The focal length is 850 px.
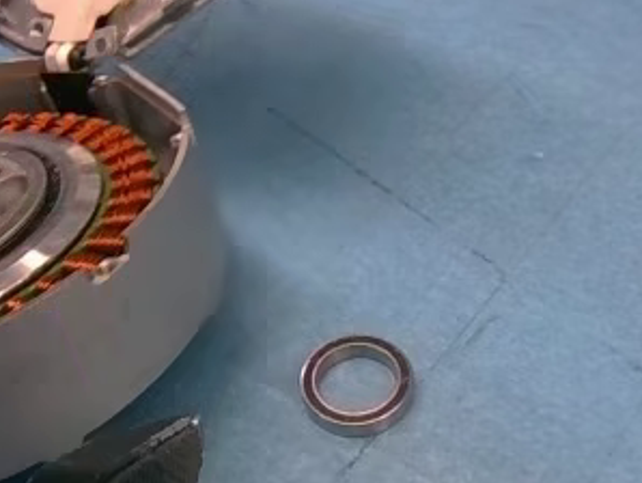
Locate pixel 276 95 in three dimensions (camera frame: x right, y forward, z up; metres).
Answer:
(-0.011, 0.230, 0.037)

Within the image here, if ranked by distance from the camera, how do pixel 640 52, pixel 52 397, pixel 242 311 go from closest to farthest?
pixel 52 397 → pixel 242 311 → pixel 640 52

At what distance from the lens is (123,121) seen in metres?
0.18

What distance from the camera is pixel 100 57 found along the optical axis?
18.6cm

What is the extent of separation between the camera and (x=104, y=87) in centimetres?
18.5

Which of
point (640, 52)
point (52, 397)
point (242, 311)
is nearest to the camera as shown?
point (52, 397)

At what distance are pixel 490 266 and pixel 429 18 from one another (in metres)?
0.10

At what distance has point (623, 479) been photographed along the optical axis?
0.455 ft

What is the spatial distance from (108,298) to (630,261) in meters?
0.11

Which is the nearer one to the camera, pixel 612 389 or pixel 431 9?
pixel 612 389

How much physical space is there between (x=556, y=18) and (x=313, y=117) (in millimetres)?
79

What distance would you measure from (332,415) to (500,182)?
0.247 ft

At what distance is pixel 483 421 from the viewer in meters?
0.15

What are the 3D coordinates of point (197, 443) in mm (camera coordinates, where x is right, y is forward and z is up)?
(-14, 99, -24)

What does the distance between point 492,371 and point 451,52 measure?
4.30 inches

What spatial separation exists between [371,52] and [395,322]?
98mm

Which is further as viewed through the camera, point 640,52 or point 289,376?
point 640,52

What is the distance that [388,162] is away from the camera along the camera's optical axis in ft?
0.68

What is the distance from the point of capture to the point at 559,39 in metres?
0.24

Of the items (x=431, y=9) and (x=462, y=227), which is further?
(x=431, y=9)

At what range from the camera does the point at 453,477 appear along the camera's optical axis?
143 mm

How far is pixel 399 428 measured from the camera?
0.15m

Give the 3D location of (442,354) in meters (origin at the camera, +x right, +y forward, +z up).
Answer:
(0.024, 0.162, -0.022)
